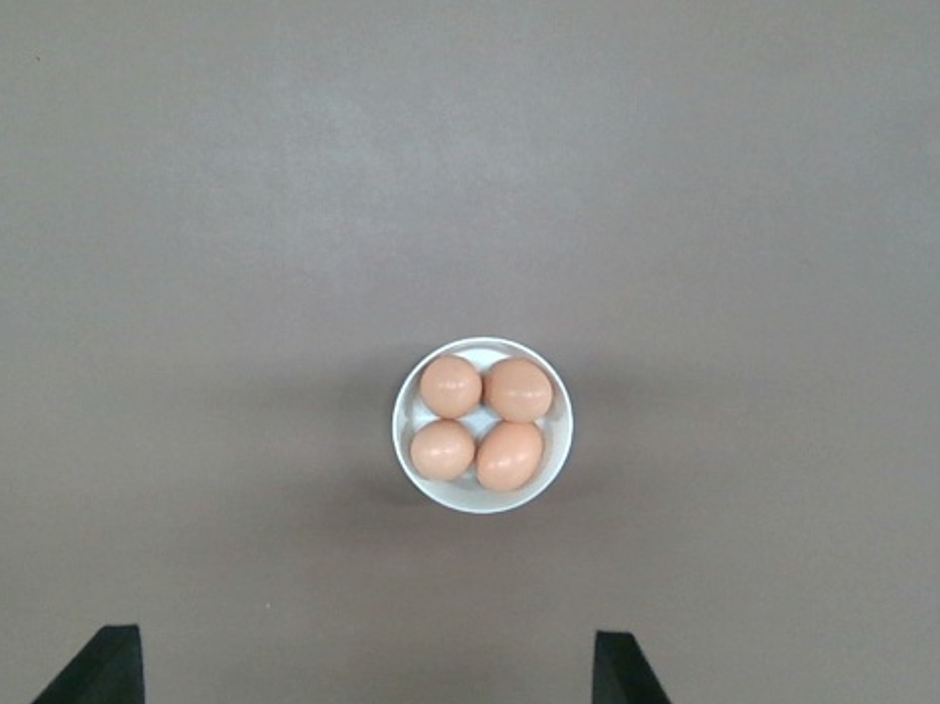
Width across the white bowl, please. Use millimetres. Use a full sentence.
The width across the white bowl works out to 121 millimetres.
Camera-to-white bowl range in millimetres? Use a full sentence.
The estimated depth of the white bowl from the camera is 528 millimetres.
For a two-finger grasp, how wide is the topmost egg near [449, 379] in millimetres? Use a full sentence.
The width across the topmost egg near [449, 379] works out to 39 millimetres.
Edge to edge, how wide is the brown egg near [510, 453] in millimetres? Use a full sentence.
For the brown egg near [510, 453], the width is 43 millimetres.
